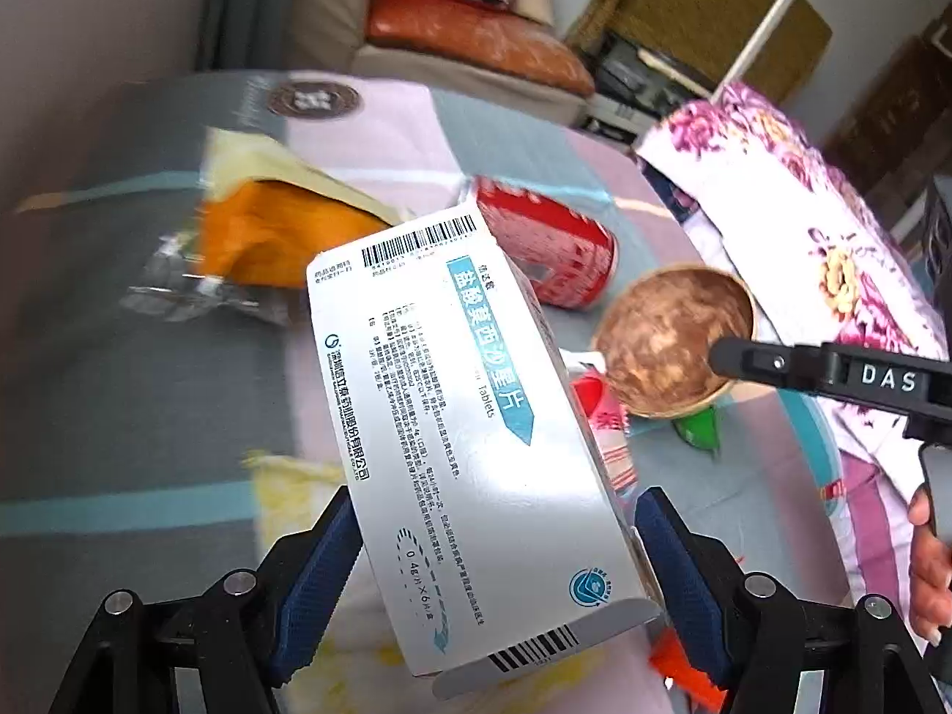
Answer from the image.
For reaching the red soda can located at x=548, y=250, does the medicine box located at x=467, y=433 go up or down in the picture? up
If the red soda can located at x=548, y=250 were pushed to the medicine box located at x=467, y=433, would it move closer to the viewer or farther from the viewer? closer
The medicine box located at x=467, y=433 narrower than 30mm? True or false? false
